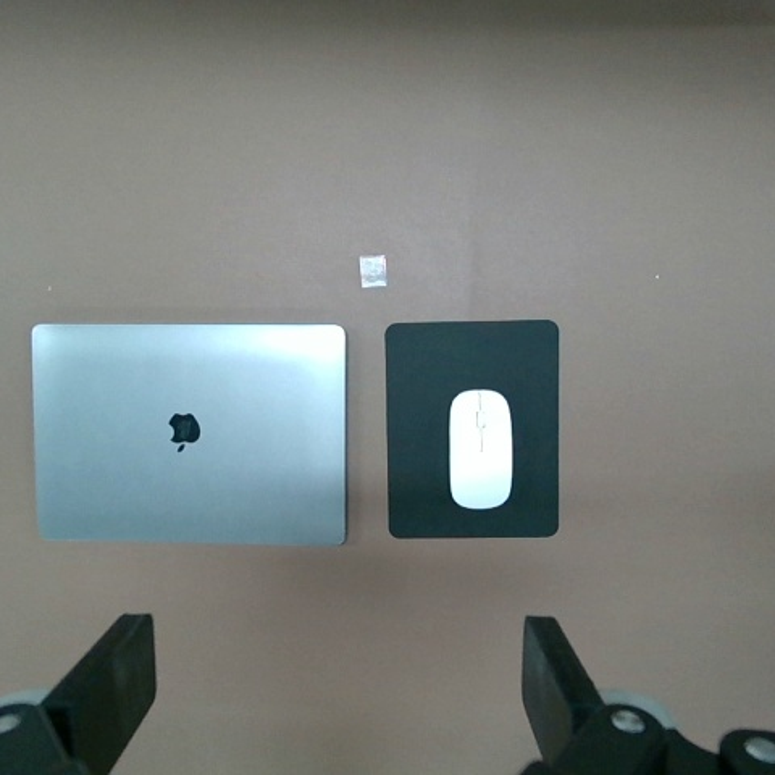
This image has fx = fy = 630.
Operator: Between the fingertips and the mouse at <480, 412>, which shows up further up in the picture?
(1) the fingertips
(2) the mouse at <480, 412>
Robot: (2) the mouse at <480, 412>
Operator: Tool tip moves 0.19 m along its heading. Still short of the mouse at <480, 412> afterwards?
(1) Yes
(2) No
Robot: (1) Yes
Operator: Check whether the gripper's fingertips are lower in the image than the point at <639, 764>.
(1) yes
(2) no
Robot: (2) no
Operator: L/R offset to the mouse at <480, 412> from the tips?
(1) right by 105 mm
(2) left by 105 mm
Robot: (1) right by 105 mm
